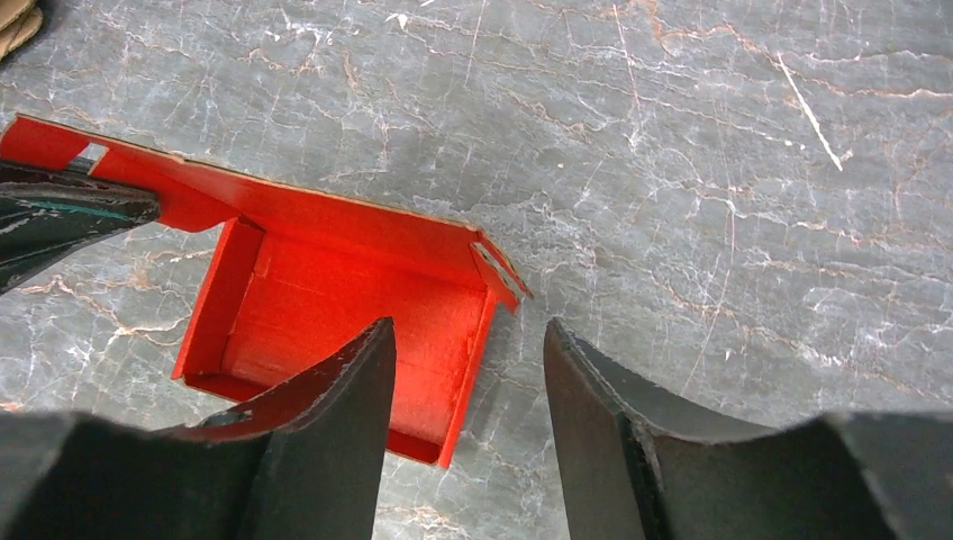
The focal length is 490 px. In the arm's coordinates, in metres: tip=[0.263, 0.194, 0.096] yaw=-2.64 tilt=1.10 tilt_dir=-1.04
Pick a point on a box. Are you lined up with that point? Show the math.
Box: pixel (328, 263)
Spot straight below the gripper: (479, 341)
Offset right in the image: about -0.076 m
Offset up in the image: about 0.040 m
Image right, in the arm's axes = (cos(yaw), sin(yaw)) = (cos(-2.64), sin(-2.64)) = (-0.877, -0.481)
Image up, in the arm's axes = (-sin(yaw), cos(yaw)) = (0.481, -0.877)
Move = offset right * image right + offset up * image up = -0.076 * (-0.877, -0.481) + 0.040 * (0.481, -0.877) = (0.086, 0.001) m
Target = tip + move = (0.263, 0.194) + (0.086, 0.001) = (0.349, 0.195) m
Distance to move = sqrt(0.086^2 + 0.001^2) = 0.086 m
Lined up (within 0.02 m)? 0.086 >= 0.02, so no
